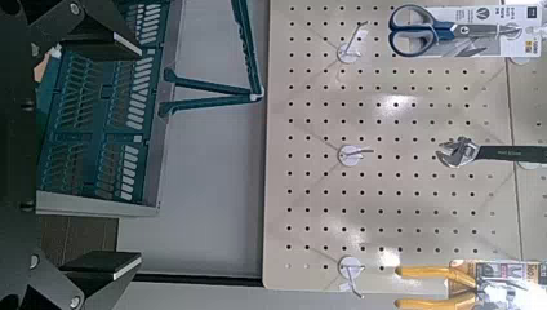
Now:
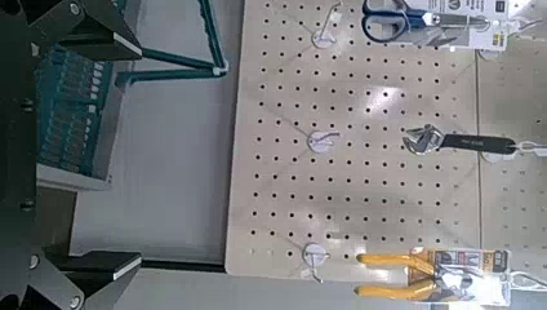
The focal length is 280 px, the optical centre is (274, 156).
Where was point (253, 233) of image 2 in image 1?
[288, 247]
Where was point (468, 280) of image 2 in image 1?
[512, 293]
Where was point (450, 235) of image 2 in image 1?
[488, 245]
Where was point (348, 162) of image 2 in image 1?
[379, 174]
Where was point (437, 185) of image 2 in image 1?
[472, 194]
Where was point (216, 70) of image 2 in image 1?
[252, 96]
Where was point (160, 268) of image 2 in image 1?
[201, 283]
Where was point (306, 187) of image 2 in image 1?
[338, 201]
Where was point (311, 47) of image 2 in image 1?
[337, 62]
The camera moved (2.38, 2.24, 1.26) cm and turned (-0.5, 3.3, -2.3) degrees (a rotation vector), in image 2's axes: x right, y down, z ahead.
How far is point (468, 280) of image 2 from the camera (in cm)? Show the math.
Same point in image 1: (512, 293)
Lens distortion: small
Corrected for the turn = (512, 293) rotated by (0.5, -3.3, 2.3) degrees = (479, 293)
Parallax in y = 293 - 280 = 13 px
Pixels from centre = 293 - 156 = 137 px
Depth = (focal length * move down - pixels from centre * move ahead) / parallax = (280 * 2.24 - 137 * 1.26) / 13 = (627.2 - 172.62) / 13 = 454.58 / 13 = 35.0 cm
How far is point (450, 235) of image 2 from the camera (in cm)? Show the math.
Same point in image 1: (488, 245)
Lens distortion: small
Corrected for the turn = (488, 245) rotated by (0.5, -3.3, 2.3) degrees = (460, 247)
Parallax in y = 247 - 235 = 12 px
Pixels from centre = 247 - 156 = 91 px
Depth = (focal length * move down - pixels from centre * move ahead) / parallax = (280 * 2.24 - 91 * 1.26) / 12 = (627.2 - 114.66) / 12 = 512.54 / 12 = 42.7 cm
